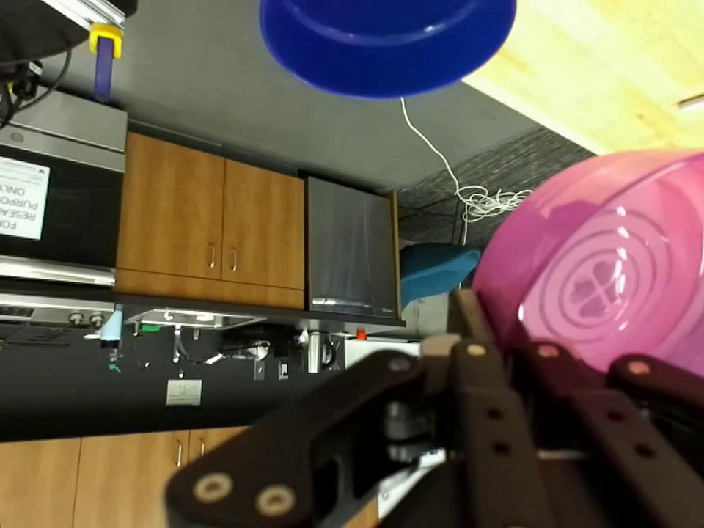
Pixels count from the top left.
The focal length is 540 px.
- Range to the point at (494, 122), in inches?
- 86.0 in
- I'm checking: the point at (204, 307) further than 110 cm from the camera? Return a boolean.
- True
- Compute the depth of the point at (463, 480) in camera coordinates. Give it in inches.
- 3.3 in
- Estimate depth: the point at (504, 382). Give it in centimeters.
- 10.8 cm
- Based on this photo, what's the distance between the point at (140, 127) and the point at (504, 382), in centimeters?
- 243.5 cm
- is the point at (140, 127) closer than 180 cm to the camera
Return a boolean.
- False
